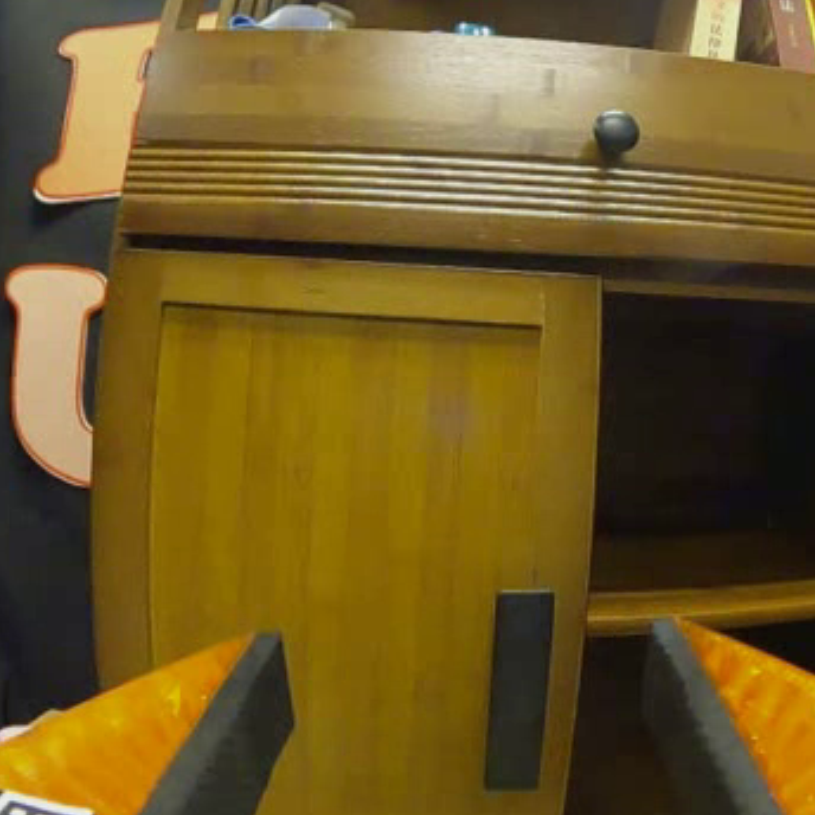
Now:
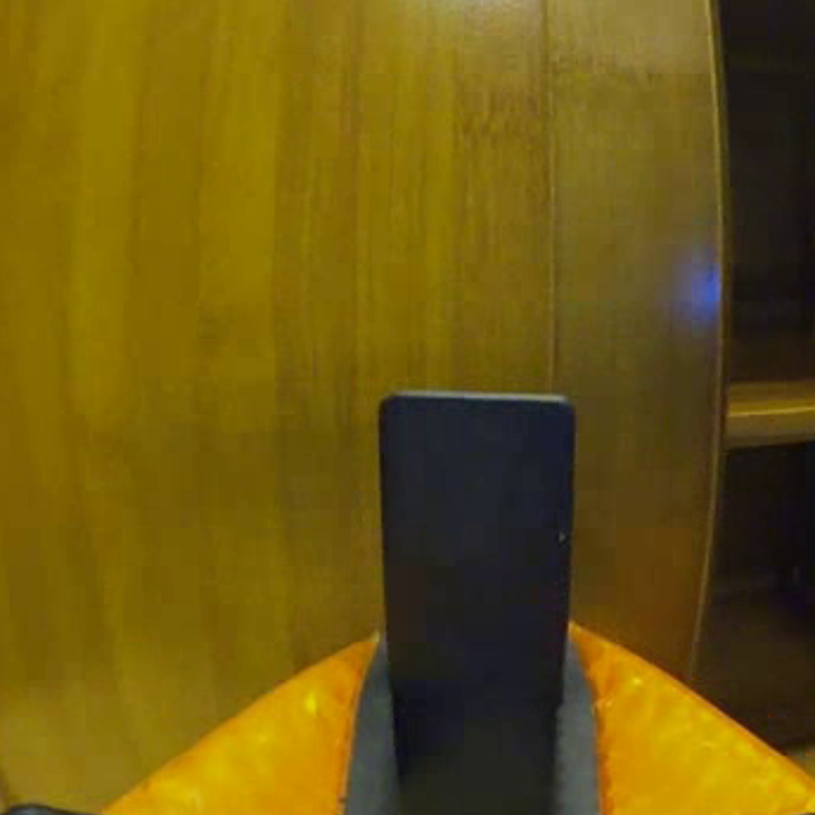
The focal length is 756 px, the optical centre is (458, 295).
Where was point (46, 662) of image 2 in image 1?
hidden
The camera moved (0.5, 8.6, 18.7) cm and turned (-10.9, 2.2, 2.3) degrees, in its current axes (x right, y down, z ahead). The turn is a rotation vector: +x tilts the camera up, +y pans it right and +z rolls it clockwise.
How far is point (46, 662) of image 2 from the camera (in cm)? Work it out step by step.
Match in image 1: hidden, so can't triangulate
Depth by eye: about 18.8 cm
